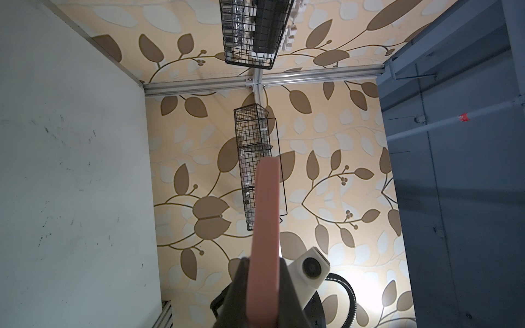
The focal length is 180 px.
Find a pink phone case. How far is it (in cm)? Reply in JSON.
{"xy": [263, 272], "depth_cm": 6.7}
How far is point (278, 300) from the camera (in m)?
0.07
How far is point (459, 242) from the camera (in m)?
2.30
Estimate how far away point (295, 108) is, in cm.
74.6
